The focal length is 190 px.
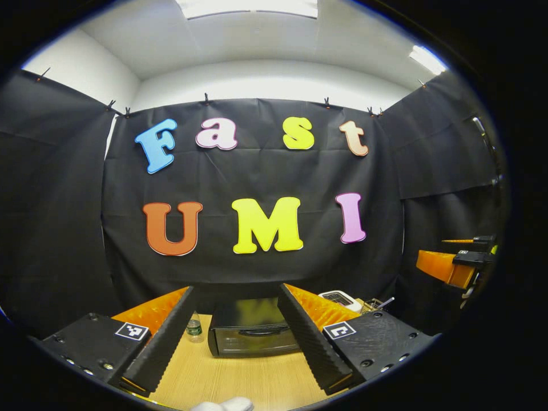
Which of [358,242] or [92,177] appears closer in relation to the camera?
[92,177]

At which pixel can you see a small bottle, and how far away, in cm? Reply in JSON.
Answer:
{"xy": [193, 326], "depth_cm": 43.2}

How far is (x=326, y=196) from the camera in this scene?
927 mm

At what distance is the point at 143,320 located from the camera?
0.203ft

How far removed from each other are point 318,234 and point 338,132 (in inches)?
28.00

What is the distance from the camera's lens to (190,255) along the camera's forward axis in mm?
748

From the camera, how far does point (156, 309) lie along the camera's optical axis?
80 mm

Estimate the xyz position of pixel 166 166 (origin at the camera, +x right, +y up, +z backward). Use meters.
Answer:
(-0.524, 0.230, -0.776)

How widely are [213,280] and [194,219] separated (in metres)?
0.341

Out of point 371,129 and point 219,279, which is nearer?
point 219,279

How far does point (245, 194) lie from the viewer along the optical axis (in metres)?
0.850

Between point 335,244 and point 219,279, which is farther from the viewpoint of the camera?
point 335,244

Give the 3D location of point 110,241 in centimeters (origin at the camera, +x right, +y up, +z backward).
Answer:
(-81.4, -20.7, -62.6)

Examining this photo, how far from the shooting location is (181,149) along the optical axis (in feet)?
2.630

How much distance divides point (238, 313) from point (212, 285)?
34.9cm

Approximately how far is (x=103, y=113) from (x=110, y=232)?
0.792 metres

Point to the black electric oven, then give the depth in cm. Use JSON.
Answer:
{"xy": [249, 328], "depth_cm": 36.3}

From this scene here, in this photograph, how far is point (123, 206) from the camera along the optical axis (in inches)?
26.57

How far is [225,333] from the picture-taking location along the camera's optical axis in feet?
1.119

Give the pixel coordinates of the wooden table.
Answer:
(241,379)
